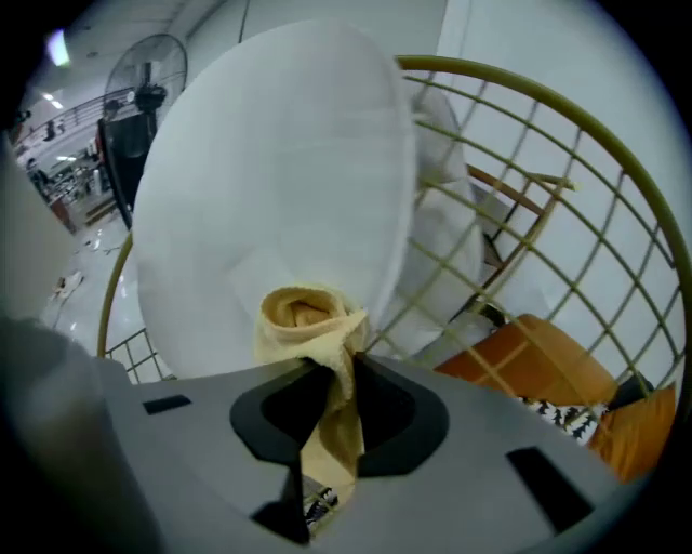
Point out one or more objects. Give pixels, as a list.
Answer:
- pale yellow crumpled cloth [307,319]

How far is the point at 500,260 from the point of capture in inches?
20.56

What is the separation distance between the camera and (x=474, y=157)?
0.52 meters
